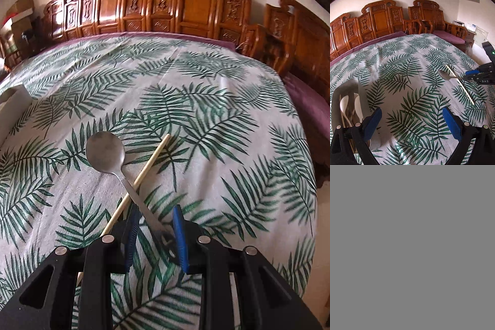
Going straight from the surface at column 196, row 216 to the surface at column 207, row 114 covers 14 centimeters.
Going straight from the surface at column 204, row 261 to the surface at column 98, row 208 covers 11 centimeters.
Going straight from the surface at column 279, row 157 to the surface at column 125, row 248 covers 22 centimeters.
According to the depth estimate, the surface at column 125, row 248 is 7 centimeters from the camera.
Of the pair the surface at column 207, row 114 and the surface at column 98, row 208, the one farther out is the surface at column 207, row 114.
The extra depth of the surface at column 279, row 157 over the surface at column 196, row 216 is 4 centimeters.
